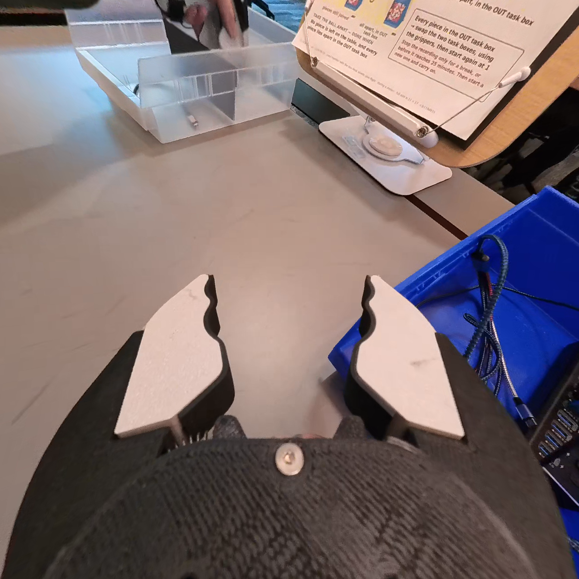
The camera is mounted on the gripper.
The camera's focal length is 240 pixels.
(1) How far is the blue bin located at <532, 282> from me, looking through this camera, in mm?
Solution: 298 millimetres
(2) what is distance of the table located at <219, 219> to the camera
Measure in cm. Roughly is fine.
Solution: 30 centimetres
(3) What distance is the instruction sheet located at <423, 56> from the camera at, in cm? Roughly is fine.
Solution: 28 centimetres
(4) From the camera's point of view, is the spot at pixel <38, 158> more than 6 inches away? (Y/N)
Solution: Y
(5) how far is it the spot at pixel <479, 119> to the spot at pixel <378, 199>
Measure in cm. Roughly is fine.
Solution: 14 centimetres
